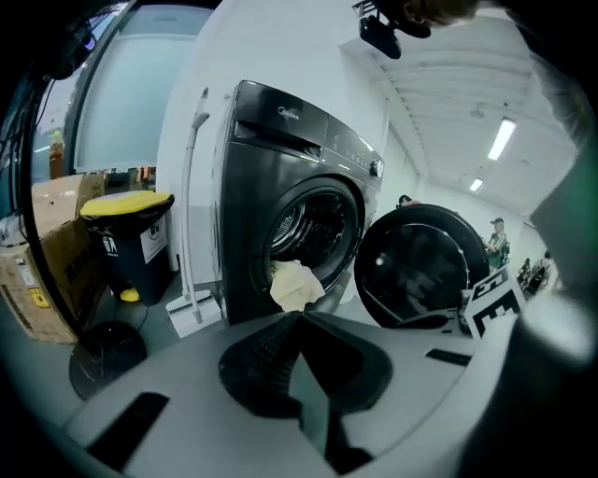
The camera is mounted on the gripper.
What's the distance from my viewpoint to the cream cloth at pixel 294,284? The depth at the cream cloth at pixel 294,284 is 0.382 m.
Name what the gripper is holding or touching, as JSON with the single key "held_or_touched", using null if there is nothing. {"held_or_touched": "cream cloth"}
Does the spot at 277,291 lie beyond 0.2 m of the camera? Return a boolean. true
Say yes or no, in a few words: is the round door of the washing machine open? Yes, it is open
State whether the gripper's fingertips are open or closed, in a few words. Closed, tips together
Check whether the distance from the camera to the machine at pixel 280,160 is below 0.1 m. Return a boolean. false
